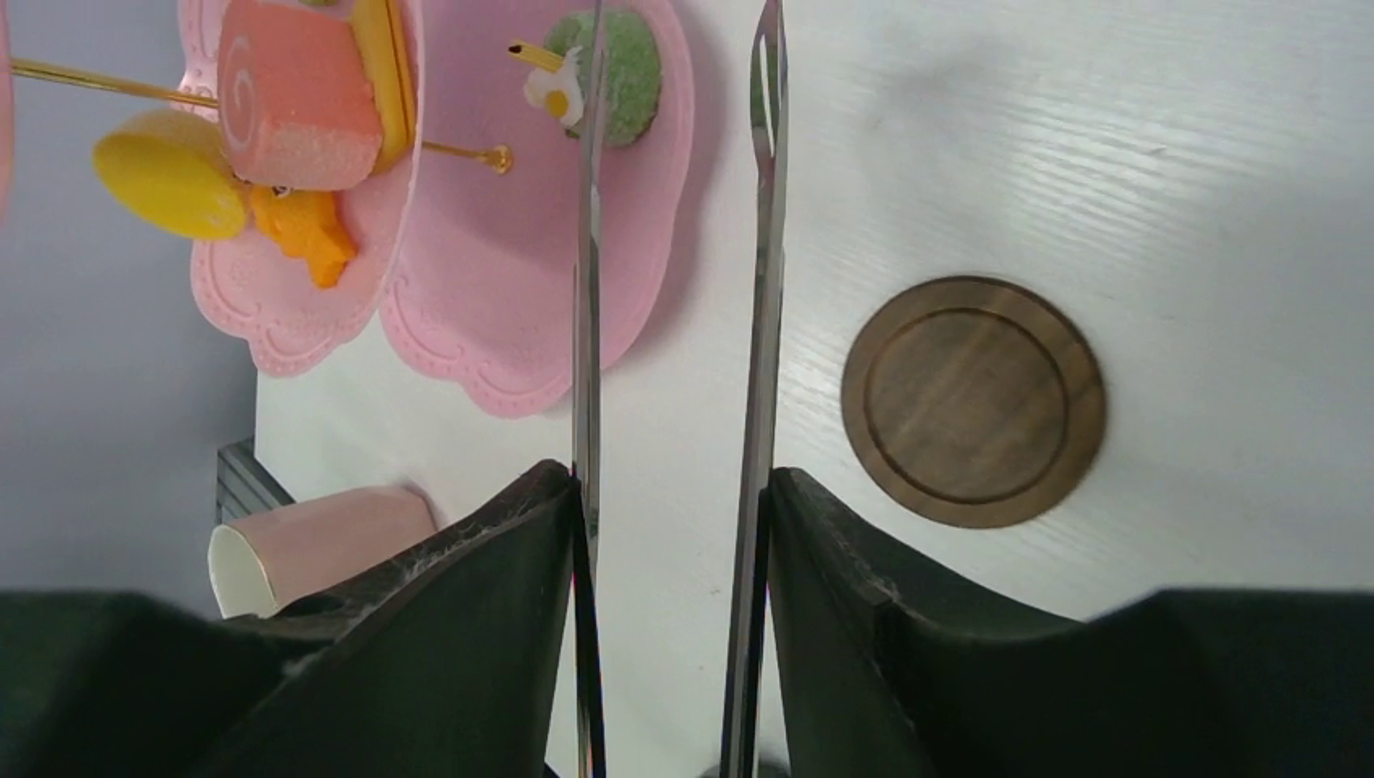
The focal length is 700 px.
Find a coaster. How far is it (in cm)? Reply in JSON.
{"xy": [971, 389], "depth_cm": 24.1}
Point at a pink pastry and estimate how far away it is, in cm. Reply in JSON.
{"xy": [298, 109], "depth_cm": 20.9}
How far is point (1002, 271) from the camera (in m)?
0.233
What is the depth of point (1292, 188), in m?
0.187
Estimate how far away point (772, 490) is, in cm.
13.5
